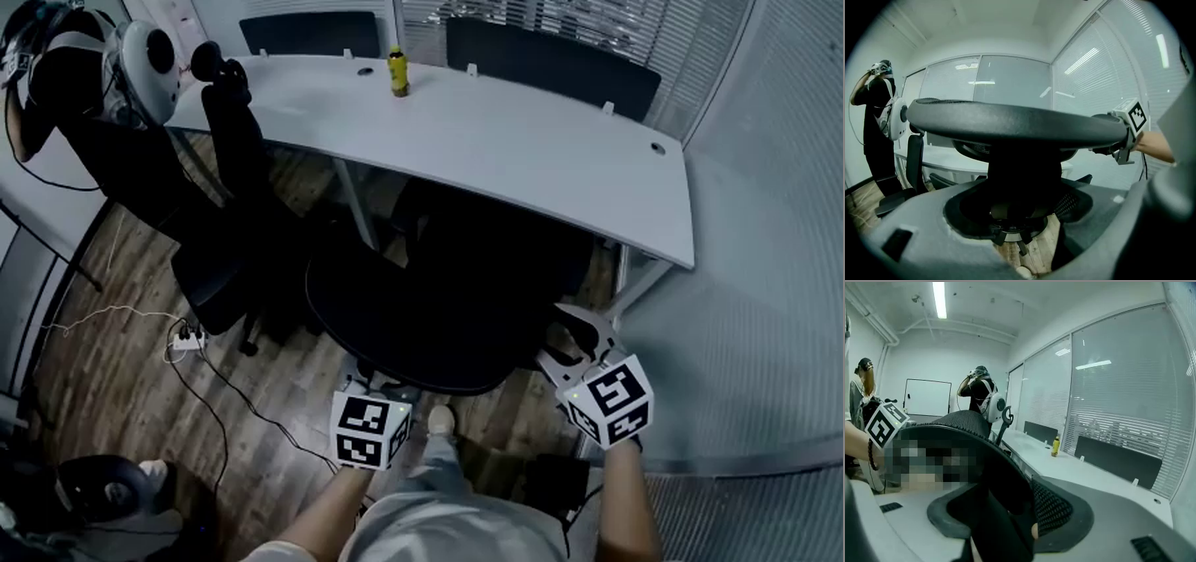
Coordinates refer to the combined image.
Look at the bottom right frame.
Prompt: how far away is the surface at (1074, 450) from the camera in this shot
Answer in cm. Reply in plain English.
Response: From the viewpoint of this photo, the surface at (1074, 450) is 111.8 centimetres away.

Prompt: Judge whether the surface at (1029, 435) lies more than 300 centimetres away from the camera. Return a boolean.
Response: false

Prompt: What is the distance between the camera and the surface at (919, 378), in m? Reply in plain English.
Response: The surface at (919, 378) appears at a camera distance of 2.017 metres.

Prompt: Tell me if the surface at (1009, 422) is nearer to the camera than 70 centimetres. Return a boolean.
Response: false

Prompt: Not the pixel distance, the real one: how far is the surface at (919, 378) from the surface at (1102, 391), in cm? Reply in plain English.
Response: The 3D distance between the surface at (919, 378) and the surface at (1102, 391) comes to 387.0 centimetres.

